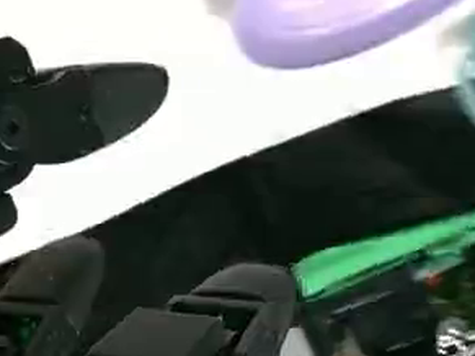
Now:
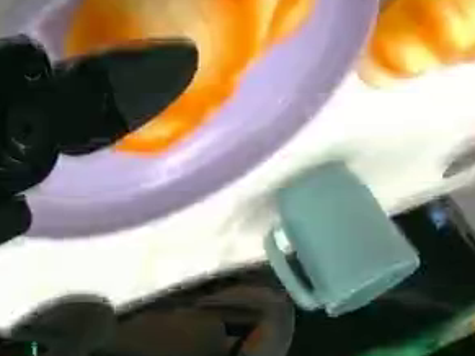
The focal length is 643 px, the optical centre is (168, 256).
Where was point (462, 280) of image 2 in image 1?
out of view
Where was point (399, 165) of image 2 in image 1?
out of view
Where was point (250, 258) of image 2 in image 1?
[423, 87]
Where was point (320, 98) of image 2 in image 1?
out of view
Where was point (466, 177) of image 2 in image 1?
out of view
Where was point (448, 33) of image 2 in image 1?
out of view
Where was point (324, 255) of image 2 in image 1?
out of view
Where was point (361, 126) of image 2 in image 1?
out of view
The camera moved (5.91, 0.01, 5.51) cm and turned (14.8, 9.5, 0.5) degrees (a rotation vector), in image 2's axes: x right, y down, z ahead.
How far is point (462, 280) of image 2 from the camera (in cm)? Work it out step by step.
Match in image 1: out of view, so can't triangulate
Depth ~ 103.6 cm
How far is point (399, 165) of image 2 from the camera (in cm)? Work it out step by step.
Match in image 1: out of view, so can't triangulate
Depth ~ 57.1 cm
